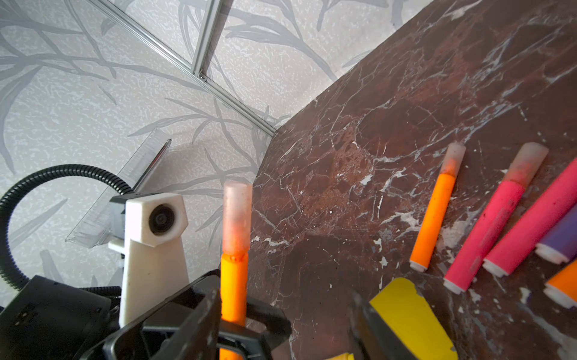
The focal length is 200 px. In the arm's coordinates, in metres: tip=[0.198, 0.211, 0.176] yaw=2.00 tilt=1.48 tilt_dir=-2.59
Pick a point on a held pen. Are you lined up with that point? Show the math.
Held pen: pixel (233, 286)
Where the gripper would land if lowered vertically: below the picture
Offset right in the picture ≈ -0.025 m
Offset up in the picture ≈ 0.011 m
Picture right, in the arm's axes = (cos(yaw), sin(yaw)) = (cos(2.00), sin(2.00)) = (-0.416, 0.909)
Picture up, in the arm's axes = (-sin(yaw), cos(yaw)) = (-0.909, -0.416)
Move = offset right × picture right + offset up × picture up = -0.025 × (-0.416, 0.909) + 0.011 × (-0.909, -0.416) = (0.000, -0.027) m
Goal = tip + move = (0.198, 0.211) + (0.000, -0.027) = (0.198, 0.184) m
Distance to move = √(0.000² + (-0.027)²) = 0.027 m
Lined up (within 0.02 m)? 0.027 ≥ 0.02, so no
